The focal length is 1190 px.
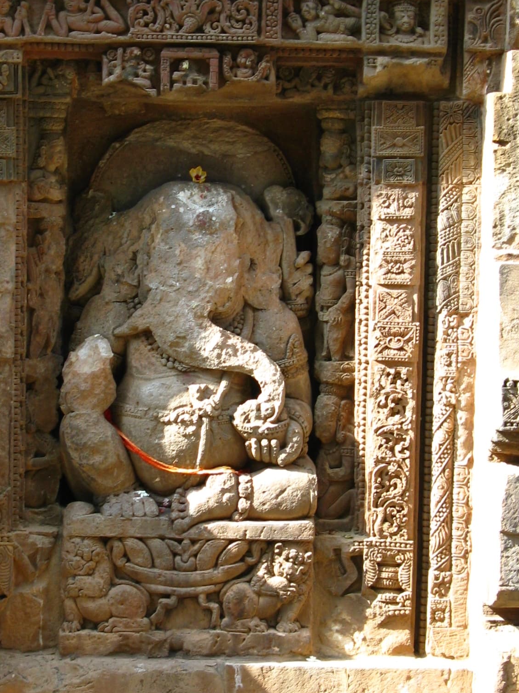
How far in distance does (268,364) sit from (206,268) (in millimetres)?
499

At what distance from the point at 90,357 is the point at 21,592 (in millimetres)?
1049

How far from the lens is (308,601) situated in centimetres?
520

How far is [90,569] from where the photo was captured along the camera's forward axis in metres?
5.06

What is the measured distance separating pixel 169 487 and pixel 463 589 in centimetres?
135

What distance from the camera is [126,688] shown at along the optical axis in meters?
5.00

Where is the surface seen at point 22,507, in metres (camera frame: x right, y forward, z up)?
(-1.03, 5.18, -0.70)

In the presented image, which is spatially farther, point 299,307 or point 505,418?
point 299,307

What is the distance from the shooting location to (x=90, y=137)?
552 centimetres

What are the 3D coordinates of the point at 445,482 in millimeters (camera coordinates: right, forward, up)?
(796, 5165, -580)

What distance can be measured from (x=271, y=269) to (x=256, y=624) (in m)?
1.56

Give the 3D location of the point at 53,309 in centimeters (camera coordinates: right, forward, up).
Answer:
(-91, 527, 16)

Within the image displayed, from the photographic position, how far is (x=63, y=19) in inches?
191

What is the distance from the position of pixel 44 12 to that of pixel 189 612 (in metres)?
2.60

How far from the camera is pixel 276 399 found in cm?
515

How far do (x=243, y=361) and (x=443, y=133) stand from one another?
130 cm

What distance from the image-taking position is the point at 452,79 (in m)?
5.09

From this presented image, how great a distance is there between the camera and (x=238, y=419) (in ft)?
16.9

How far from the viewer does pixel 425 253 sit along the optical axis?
17.0 feet
